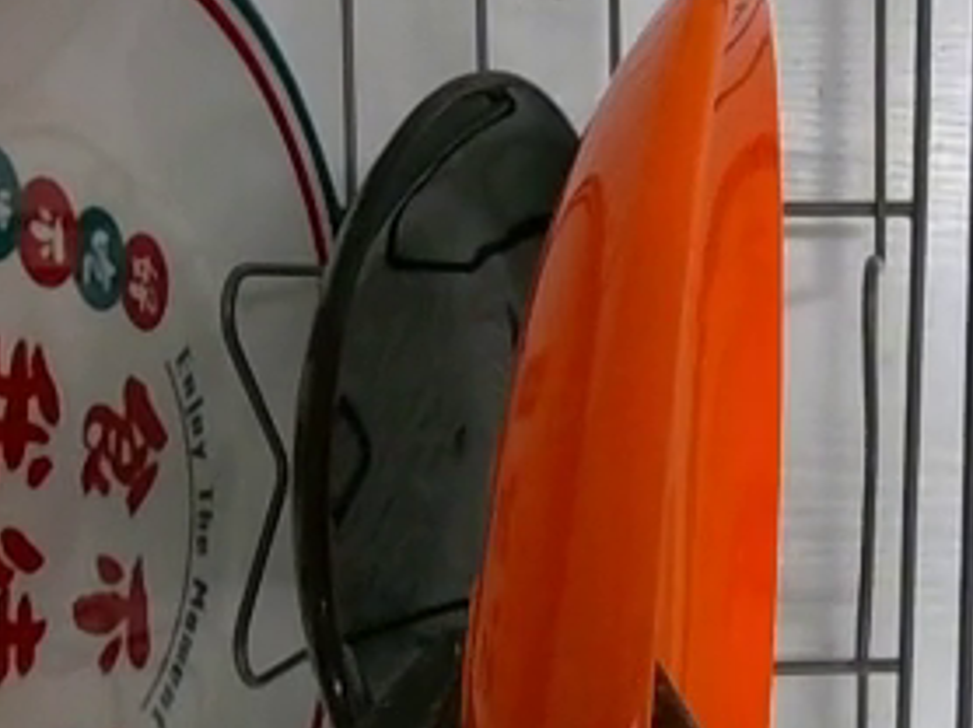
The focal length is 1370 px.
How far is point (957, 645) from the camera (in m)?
0.354
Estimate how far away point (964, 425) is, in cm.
34.6
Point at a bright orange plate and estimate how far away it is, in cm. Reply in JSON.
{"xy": [631, 526], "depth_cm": 8.0}
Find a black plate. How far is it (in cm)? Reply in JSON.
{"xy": [467, 155], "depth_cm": 24.8}
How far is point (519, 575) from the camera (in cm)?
8.2
